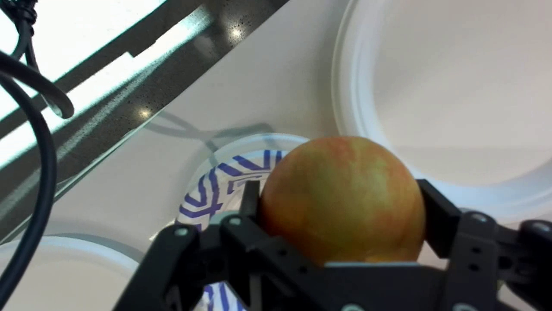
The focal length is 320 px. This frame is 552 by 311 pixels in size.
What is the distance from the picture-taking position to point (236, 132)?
9.63 inches

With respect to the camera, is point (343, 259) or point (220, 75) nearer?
point (343, 259)

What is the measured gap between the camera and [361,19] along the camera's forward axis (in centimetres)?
21.1

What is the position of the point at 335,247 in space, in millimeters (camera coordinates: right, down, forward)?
(21, 33, 119)

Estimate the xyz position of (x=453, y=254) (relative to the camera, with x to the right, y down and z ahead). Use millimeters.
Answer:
(51, 28, 92)

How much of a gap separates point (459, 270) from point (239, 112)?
0.186m

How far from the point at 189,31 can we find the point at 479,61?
206mm

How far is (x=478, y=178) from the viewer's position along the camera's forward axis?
24.4 centimetres

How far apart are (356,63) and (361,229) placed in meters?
0.140

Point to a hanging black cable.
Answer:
(48,173)

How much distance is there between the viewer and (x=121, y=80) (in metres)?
0.238

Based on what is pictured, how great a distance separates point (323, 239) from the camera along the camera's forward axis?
0.120 m

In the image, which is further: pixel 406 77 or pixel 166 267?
pixel 406 77

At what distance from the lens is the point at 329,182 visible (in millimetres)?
125

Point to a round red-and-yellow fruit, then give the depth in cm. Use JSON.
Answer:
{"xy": [343, 201], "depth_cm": 12.1}

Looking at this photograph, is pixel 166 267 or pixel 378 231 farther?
pixel 378 231

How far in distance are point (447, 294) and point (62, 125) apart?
277 millimetres

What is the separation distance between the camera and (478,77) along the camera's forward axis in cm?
22.5

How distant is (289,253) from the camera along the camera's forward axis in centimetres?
9.3
